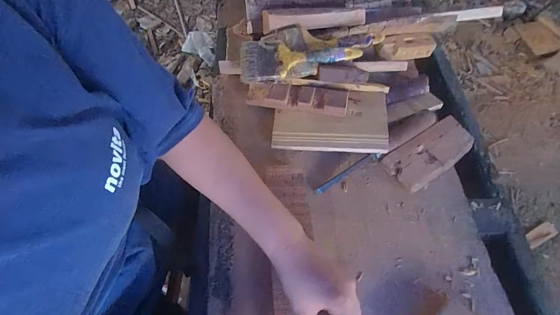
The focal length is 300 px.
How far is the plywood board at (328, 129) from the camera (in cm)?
50.5
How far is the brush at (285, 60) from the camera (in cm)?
50.1
